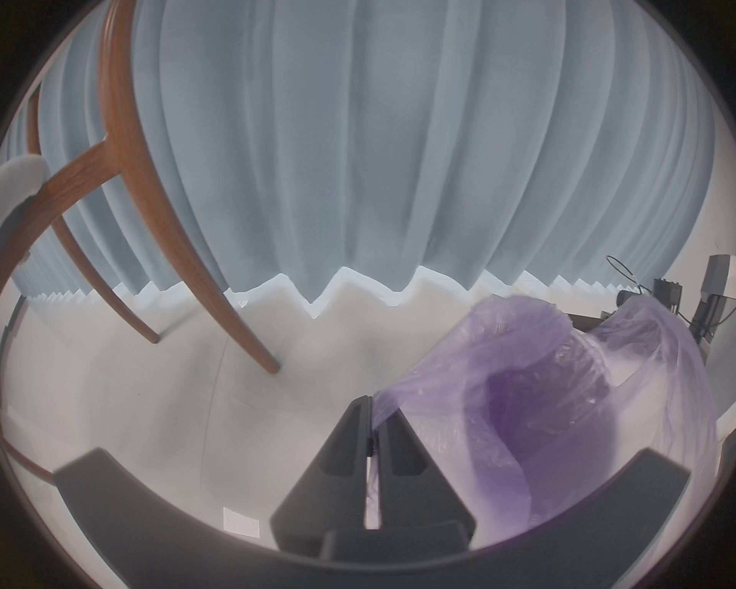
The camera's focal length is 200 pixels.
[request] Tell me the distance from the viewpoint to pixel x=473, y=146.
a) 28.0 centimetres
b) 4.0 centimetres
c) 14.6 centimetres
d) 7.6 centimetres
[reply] a
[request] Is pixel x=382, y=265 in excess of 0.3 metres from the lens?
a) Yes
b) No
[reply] a
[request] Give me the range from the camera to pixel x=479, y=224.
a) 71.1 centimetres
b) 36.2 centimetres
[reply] b
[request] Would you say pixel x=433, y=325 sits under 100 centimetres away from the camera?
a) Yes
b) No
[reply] a
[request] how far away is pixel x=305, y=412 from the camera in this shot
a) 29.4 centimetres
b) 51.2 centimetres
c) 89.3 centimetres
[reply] a
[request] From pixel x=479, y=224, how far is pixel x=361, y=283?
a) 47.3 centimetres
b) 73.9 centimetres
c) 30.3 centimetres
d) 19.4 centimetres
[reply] c
